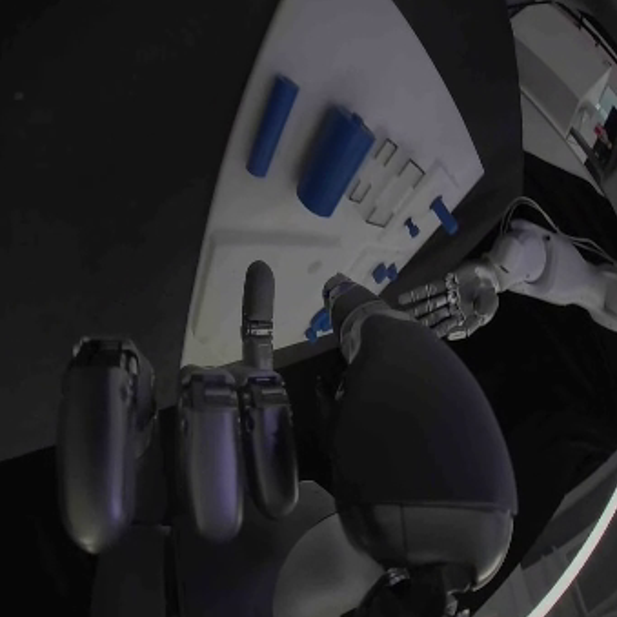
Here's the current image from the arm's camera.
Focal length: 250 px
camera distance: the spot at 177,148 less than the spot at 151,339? yes
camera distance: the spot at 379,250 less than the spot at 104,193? no
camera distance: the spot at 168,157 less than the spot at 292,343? yes
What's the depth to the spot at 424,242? 16.4 inches
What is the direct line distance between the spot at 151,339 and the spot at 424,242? 17.3 inches
